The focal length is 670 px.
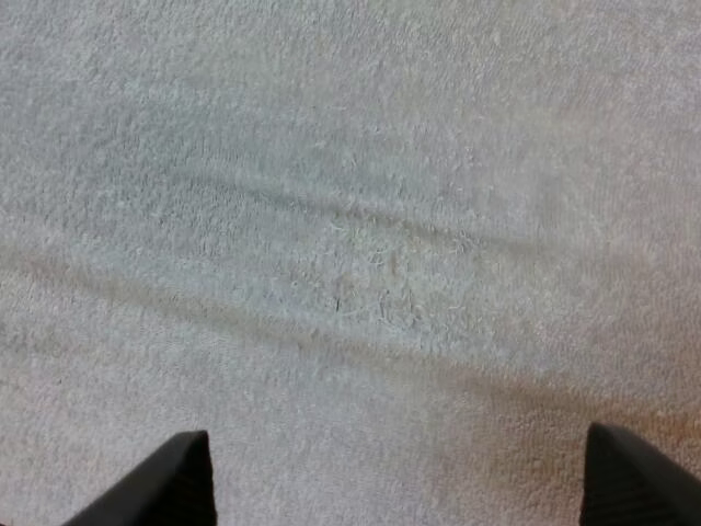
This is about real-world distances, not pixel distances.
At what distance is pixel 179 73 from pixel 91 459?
0.733 feet

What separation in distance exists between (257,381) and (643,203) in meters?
0.221

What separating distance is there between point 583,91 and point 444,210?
0.091 metres

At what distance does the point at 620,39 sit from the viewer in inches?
13.24

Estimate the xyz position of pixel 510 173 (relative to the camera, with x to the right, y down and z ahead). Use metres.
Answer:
(0.078, -0.051, 0.342)

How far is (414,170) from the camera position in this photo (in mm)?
350

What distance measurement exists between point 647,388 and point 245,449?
21.0cm

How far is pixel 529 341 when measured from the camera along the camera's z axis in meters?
0.340

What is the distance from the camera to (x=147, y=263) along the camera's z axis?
0.385 m

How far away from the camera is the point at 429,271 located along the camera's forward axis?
349mm

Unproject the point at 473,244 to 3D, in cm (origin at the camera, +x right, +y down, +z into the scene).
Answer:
(6.0, -1.5, 34.5)

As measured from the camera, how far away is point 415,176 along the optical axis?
35.0 centimetres

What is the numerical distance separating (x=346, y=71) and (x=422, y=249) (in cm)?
10.5

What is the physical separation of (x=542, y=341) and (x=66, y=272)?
27.4 cm

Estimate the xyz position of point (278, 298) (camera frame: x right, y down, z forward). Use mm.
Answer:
(-43, 14, 363)

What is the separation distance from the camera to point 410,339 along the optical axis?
1.154 feet

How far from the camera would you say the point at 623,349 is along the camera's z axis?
32.8 centimetres

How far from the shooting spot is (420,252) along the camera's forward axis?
0.349m
